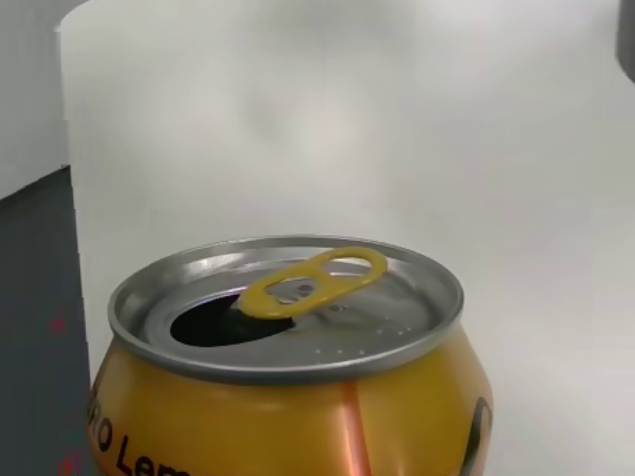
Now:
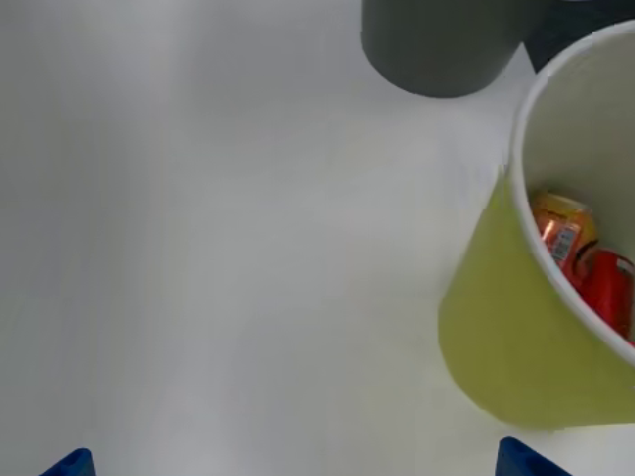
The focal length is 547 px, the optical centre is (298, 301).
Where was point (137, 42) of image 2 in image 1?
[324, 192]
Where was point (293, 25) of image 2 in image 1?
[524, 104]
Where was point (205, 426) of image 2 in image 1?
out of view
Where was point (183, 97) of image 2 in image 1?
[417, 242]
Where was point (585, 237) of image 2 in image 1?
out of view
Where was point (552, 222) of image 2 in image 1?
out of view
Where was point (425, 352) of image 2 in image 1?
out of view
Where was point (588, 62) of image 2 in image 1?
out of view
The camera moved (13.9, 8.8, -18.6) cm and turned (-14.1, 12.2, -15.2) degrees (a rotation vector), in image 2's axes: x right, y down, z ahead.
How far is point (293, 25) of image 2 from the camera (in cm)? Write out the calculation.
In image 1: (524, 104)
Lens distortion: small
Corrected for the turn = (524, 104) rotated by (14.1, -12.2, 15.2) degrees = (477, 15)
Shift in x = 477 − 293 = 184 px
Pixels from centre = 477 − 298 = 179 px
Depth = (focal length × move right − pixels from centre × move ahead) / shift = (547 × 13.9 − 179 × (-18.6)) / 184 = (7603.3 − (-3329.4)) / 184 = 10932.7 / 184 = 59.4 cm
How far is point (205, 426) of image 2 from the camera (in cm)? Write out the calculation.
In image 1: out of view, so can't triangulate
Estimated depth ≈ 42.8 cm
